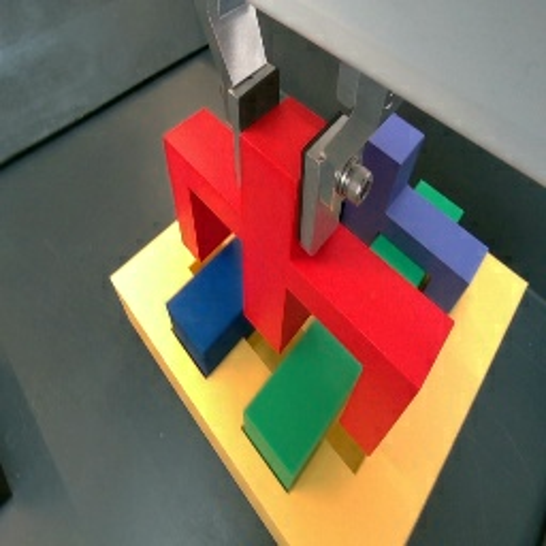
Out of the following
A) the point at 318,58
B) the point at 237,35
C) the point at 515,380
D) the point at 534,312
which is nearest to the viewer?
the point at 237,35

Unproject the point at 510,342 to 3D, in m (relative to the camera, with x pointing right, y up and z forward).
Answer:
(0.220, -0.047, 0.298)

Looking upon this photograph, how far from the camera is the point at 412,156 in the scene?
22.0 centimetres

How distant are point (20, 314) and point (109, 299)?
0.257 feet

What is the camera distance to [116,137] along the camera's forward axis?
15.88 inches

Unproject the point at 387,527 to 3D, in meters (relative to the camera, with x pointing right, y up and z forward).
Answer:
(0.067, -0.107, 0.183)

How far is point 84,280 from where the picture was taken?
1.030ft

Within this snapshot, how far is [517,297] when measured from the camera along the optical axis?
0.25 meters

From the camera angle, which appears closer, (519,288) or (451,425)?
(451,425)

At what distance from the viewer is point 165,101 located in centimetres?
43.7

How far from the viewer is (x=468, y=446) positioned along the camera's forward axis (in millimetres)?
257

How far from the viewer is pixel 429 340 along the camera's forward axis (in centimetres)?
13.2

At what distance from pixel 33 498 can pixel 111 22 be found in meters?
0.41

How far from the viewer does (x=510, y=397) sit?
27.5 cm

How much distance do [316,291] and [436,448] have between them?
12.7 cm

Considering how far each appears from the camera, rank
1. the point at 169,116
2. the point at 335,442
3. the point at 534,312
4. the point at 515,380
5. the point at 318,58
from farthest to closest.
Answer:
1. the point at 169,116
2. the point at 318,58
3. the point at 534,312
4. the point at 515,380
5. the point at 335,442

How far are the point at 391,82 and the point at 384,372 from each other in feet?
0.29

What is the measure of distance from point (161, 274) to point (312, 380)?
0.13 m

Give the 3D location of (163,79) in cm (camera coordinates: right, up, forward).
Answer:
(-14.4, 20.1, 45.9)

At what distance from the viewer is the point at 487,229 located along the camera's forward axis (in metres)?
0.33

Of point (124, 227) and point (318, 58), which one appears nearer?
point (124, 227)

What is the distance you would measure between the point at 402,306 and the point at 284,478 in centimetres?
10.0

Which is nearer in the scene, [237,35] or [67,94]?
[237,35]
